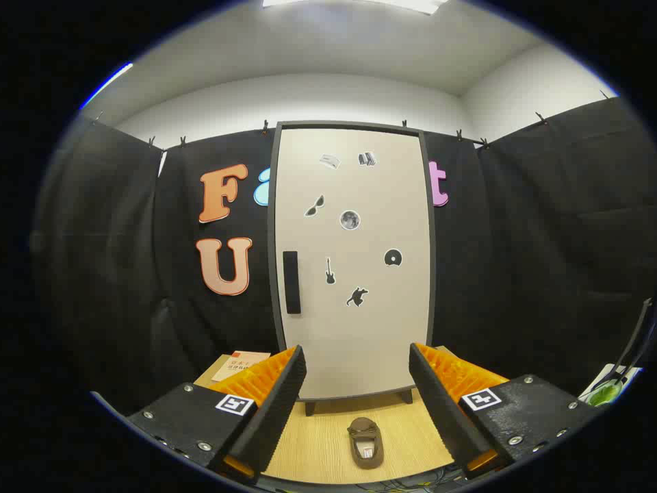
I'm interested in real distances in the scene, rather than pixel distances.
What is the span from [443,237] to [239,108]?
1.485 metres

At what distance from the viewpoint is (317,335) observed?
0.397 meters

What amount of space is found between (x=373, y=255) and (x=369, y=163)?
0.705 feet

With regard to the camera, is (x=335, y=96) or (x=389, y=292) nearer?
(x=389, y=292)

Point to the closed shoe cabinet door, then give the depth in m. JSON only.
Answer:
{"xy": [354, 274], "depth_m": 0.412}

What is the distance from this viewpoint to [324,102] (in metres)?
1.127

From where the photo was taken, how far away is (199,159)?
940 millimetres

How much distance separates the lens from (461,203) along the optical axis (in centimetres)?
99.0

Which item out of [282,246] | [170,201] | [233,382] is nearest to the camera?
[233,382]

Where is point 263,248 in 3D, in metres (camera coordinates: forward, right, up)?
(0.924, -0.278, -0.010)

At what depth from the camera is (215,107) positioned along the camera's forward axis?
106.4 cm

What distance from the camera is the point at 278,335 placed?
39.4 centimetres

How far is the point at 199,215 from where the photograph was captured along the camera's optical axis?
919 millimetres

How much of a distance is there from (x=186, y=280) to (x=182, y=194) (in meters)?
0.473

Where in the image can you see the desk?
(319,445)

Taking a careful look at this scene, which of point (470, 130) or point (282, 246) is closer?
point (282, 246)

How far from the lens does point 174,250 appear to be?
887 mm

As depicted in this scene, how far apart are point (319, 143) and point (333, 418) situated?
716mm

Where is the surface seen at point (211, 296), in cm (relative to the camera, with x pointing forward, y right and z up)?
(89.2, -53.2, -24.6)
